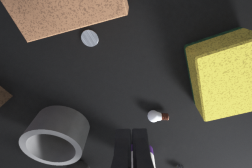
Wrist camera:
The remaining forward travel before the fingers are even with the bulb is 8.9 cm.
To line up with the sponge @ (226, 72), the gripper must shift right.
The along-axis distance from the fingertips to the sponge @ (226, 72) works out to 6.7 cm.
